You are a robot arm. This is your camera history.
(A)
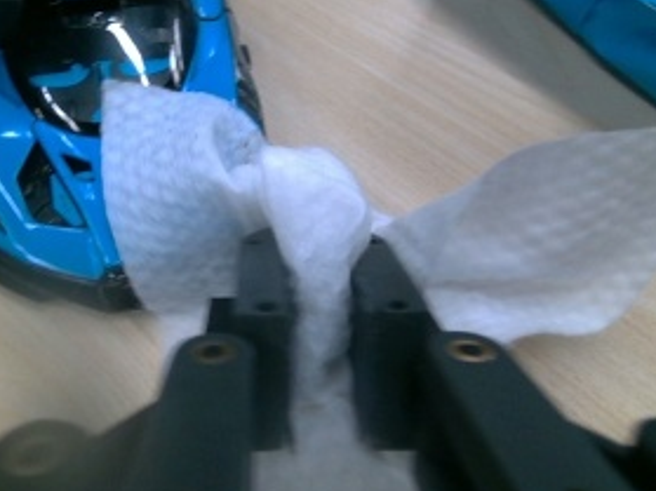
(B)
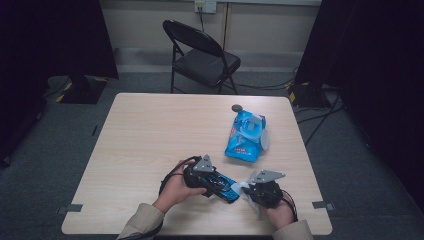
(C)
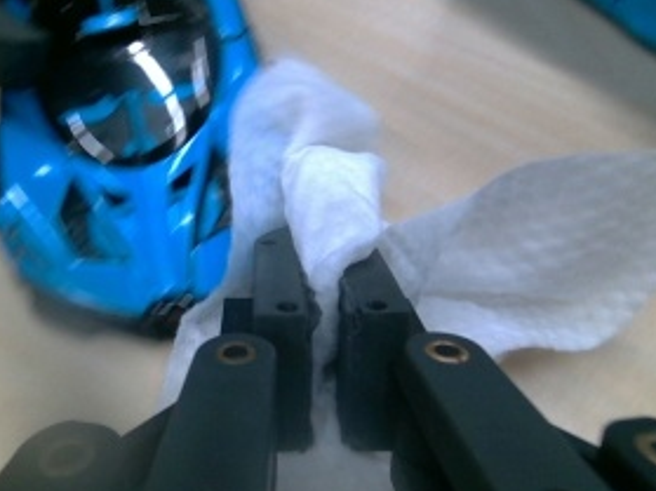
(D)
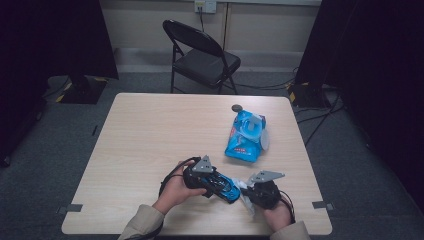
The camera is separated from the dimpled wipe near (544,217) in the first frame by 0.092 m.
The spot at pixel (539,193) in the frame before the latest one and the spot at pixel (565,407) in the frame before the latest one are 0.045 m apart.
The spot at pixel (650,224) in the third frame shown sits 0.093 m from the camera.
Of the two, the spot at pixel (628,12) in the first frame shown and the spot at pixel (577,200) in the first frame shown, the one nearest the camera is the spot at pixel (577,200) in the first frame shown.
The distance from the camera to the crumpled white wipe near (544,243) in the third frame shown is 0.095 m.
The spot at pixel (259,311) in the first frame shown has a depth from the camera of 0.069 m.
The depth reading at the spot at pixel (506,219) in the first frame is 0.093 m.
